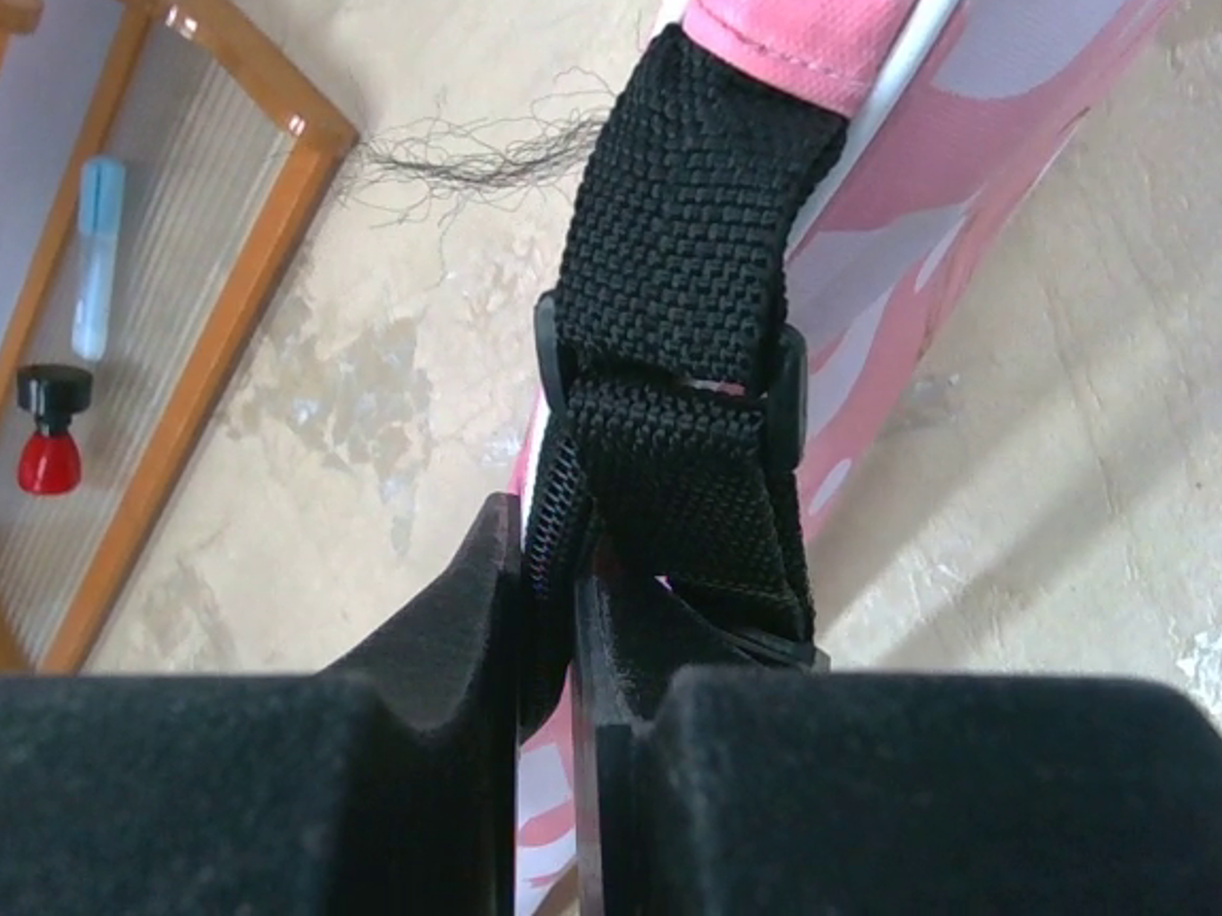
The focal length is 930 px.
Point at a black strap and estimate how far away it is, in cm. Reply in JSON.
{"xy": [670, 347], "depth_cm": 9.2}
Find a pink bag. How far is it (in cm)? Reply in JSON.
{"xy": [951, 13], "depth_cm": 9.0}
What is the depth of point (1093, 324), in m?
0.28
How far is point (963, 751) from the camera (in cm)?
3.3
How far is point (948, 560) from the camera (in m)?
0.31
